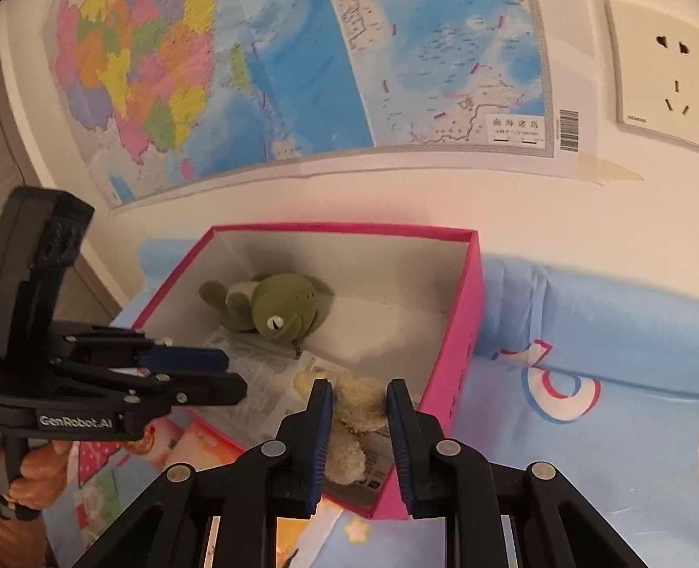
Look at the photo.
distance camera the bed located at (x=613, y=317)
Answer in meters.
0.177 meters

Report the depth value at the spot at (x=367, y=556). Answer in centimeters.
14.7 centimeters

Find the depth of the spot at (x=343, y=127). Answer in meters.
0.229 meters

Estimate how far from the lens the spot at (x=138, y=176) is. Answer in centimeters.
44.0 centimeters

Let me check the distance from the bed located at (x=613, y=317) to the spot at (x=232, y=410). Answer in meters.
0.328 meters

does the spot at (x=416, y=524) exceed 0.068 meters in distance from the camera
yes

